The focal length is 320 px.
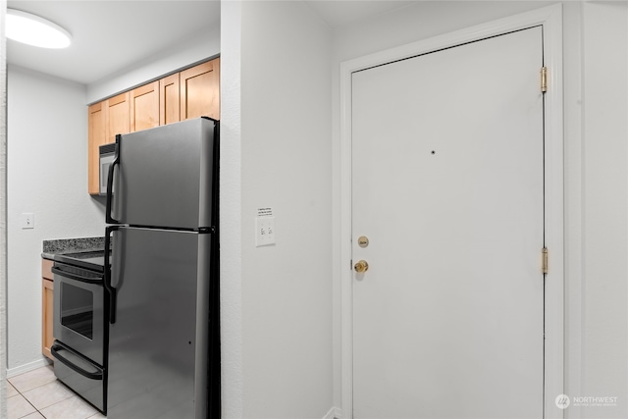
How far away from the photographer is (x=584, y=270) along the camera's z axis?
1.30 m

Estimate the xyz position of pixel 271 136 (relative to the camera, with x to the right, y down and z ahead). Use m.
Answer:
(-0.20, -0.34, 1.49)

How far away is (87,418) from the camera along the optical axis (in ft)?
6.42

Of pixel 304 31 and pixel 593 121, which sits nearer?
pixel 593 121

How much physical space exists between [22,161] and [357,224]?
2651 millimetres

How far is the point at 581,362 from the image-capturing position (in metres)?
1.31

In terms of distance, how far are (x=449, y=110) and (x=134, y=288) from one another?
6.05ft

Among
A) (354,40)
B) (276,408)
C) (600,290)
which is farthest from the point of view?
(354,40)

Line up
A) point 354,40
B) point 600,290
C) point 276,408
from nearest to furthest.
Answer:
point 600,290
point 276,408
point 354,40

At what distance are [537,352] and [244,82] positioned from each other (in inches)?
67.7

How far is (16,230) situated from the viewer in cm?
246

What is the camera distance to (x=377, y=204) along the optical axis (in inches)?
70.4

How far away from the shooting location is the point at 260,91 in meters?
1.43

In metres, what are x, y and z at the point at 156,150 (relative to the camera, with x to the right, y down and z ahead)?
(-0.76, -0.28, 1.54)

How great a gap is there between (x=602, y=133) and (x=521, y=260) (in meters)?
0.60

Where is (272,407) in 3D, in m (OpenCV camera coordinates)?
(-0.19, 0.92, 1.49)

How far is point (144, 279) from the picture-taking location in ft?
5.25

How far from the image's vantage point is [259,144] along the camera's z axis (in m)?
1.42

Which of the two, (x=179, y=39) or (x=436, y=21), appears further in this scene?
(x=179, y=39)

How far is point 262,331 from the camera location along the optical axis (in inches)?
56.6

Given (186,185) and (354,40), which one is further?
(354,40)

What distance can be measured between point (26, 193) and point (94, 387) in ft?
5.25

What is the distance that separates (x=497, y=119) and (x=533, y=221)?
19.4 inches
